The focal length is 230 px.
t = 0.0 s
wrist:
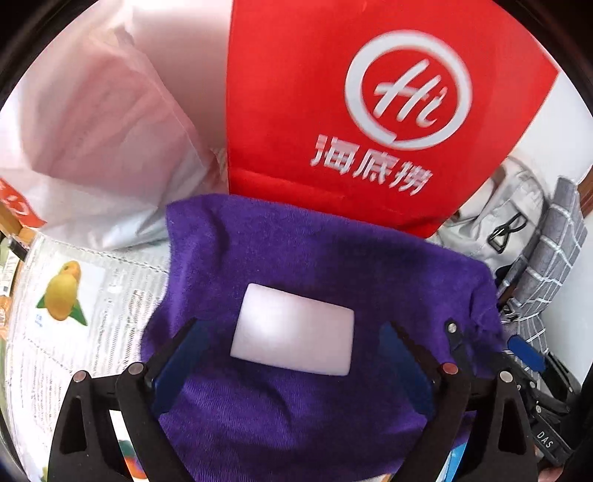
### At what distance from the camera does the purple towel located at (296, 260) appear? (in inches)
Its depth is about 7.4in.

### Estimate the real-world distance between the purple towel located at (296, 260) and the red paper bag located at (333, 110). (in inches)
4.6in or so.

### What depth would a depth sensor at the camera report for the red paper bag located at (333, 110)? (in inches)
About 4.7in from the camera.

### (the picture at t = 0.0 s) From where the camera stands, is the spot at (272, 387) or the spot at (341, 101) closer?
The spot at (341, 101).

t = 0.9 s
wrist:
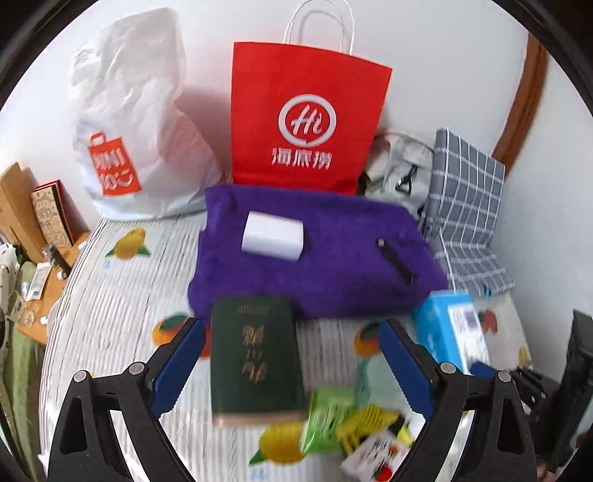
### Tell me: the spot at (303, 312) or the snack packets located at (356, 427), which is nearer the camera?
The snack packets located at (356, 427), I think.

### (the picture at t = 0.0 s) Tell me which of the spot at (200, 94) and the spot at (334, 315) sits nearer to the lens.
The closer one is the spot at (334, 315).

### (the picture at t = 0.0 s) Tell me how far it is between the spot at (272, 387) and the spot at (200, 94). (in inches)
I get 10.9in.

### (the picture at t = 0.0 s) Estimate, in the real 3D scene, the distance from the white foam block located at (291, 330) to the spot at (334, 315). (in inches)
Close to 1.3in.

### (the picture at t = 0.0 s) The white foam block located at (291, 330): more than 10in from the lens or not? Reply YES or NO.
NO

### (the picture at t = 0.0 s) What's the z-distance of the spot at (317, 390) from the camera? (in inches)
It's about 6.0in away.

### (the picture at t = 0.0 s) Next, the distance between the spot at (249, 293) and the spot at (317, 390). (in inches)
Around 3.6in.

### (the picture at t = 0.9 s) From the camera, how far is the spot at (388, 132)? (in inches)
Its depth is about 13.4in.

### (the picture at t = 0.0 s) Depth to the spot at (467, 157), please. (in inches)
Close to 4.9in.

